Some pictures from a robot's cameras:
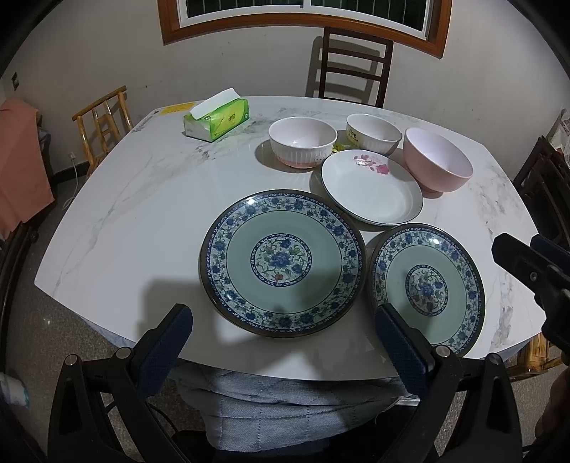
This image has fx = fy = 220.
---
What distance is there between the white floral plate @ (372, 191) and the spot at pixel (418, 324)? About 22.5 cm
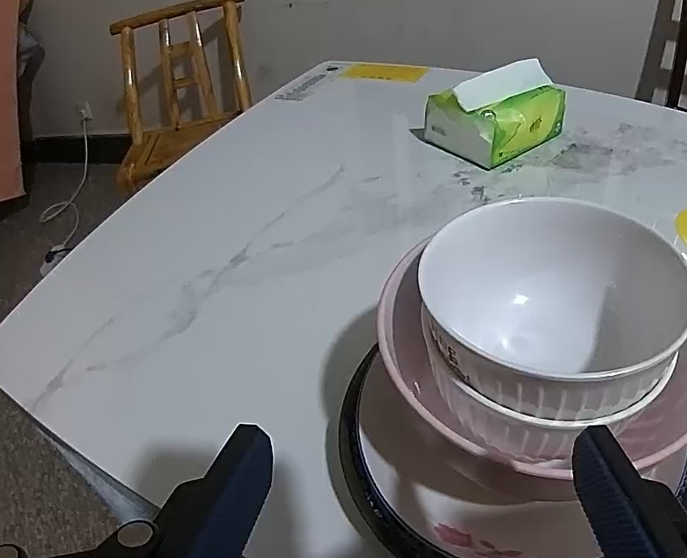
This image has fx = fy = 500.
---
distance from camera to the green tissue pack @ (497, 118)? About 45.8 cm
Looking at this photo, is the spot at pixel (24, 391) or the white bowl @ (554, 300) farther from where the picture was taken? The spot at pixel (24, 391)
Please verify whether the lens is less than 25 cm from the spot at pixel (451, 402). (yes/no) Yes
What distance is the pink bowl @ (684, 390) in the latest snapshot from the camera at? About 16.7 cm
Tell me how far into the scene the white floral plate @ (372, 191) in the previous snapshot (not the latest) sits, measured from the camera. About 34.0 cm
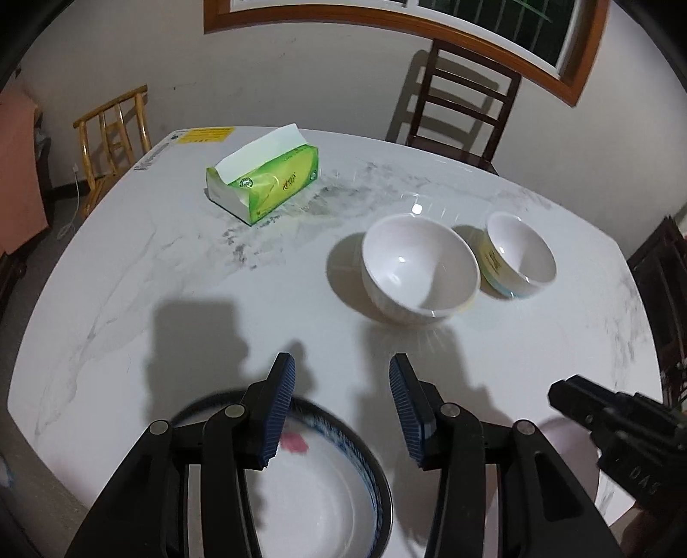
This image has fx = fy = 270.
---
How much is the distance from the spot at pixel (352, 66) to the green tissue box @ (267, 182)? About 82.7 cm
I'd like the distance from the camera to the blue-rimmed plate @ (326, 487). About 15.7 cm
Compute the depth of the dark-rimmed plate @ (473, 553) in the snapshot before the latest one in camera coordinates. About 18.3 cm
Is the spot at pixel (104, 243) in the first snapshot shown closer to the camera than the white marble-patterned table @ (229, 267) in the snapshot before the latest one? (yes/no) Yes
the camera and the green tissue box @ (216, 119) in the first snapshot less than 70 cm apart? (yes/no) Yes
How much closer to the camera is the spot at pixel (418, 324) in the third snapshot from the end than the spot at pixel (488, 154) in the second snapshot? 25.2 cm
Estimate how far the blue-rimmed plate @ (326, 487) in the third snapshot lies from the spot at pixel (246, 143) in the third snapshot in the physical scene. About 54.2 cm
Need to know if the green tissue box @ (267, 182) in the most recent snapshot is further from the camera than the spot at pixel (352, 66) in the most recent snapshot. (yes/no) No
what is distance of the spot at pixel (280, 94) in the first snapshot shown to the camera About 102.8 cm
